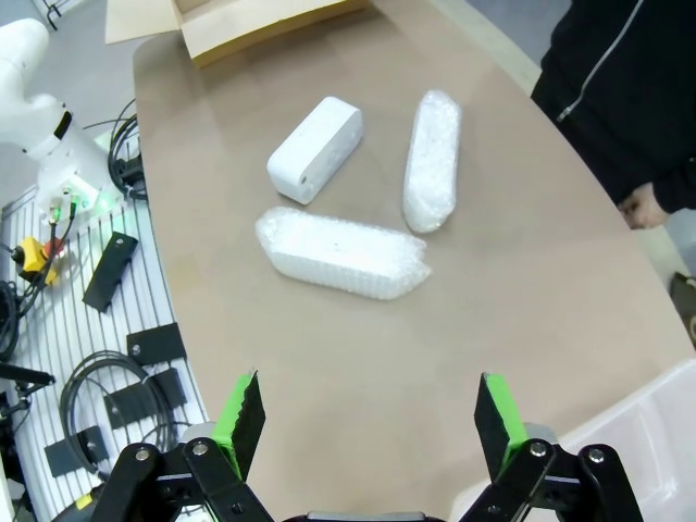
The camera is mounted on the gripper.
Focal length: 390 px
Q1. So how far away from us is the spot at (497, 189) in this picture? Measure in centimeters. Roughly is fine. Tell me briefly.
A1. The spot at (497, 189) is at a depth of 49 cm.

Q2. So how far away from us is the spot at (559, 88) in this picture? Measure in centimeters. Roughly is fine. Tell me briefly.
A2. The spot at (559, 88) is at a depth of 58 cm.

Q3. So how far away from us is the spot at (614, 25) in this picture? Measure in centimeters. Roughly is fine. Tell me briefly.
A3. The spot at (614, 25) is at a depth of 41 cm.

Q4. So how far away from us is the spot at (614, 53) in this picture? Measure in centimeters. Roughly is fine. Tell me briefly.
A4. The spot at (614, 53) is at a depth of 44 cm.

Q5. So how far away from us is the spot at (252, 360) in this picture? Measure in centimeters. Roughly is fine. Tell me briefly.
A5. The spot at (252, 360) is at a depth of 43 cm.

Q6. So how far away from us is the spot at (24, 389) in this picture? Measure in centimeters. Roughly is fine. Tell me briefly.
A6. The spot at (24, 389) is at a depth of 50 cm.

